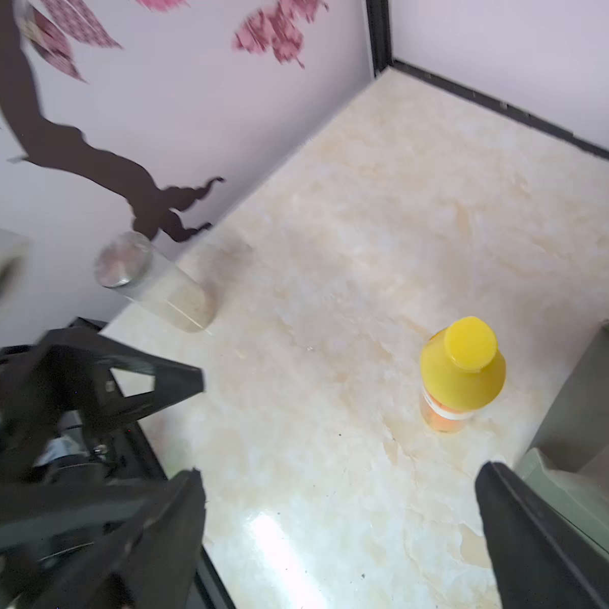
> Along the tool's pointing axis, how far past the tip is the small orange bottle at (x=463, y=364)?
Roughly 8.7 centimeters.
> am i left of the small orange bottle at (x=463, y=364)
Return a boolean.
True
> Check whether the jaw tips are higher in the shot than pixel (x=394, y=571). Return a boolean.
True.
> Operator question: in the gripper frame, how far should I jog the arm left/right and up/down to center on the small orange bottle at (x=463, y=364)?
Right: 6.5 centimeters / down: 2.7 centimeters.
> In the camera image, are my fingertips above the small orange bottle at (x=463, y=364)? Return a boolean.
False.
